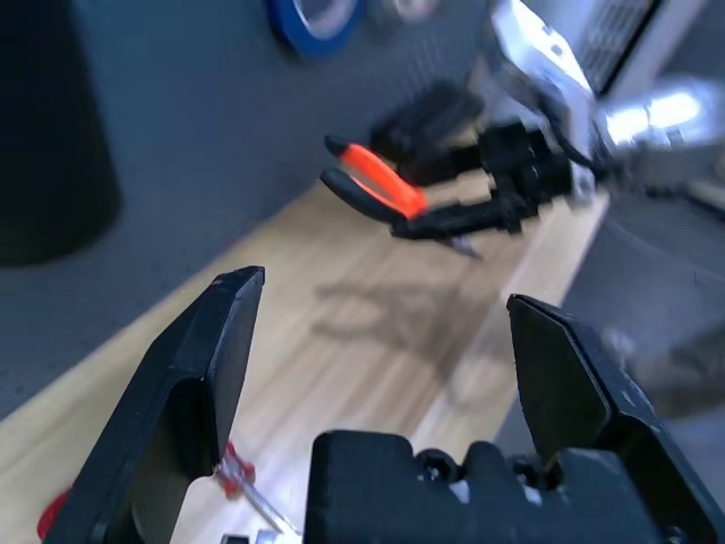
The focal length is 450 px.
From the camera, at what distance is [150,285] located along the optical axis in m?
0.356

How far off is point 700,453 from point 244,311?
120.1 cm

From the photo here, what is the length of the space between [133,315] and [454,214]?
0.260 metres

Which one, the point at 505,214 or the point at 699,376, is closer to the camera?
the point at 505,214

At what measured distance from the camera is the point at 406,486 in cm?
6.1

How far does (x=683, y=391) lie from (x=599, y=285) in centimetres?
38.3

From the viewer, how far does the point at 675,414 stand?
3.313 ft

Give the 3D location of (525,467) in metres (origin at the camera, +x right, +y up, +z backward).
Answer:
(0.026, -0.029, -0.068)

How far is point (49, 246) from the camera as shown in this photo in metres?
0.159

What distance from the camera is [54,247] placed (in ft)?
0.528

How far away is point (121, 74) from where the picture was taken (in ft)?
0.851

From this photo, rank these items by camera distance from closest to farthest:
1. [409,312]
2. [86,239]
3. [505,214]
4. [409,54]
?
[86,239]
[505,214]
[409,312]
[409,54]

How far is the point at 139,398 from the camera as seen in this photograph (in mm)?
75

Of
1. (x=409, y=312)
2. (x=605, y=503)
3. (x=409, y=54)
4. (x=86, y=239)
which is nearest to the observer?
(x=605, y=503)

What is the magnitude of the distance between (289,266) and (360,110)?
0.704 feet

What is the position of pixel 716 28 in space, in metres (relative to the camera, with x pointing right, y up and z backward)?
(0.916, 0.631, -1.128)

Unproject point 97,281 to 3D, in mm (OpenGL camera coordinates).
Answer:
(-181, -4, -310)

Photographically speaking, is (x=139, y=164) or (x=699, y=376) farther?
(x=699, y=376)

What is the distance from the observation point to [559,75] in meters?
0.266

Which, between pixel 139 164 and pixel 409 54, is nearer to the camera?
pixel 139 164

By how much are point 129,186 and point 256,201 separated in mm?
143

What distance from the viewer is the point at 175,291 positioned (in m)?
0.386

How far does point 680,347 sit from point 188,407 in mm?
1194
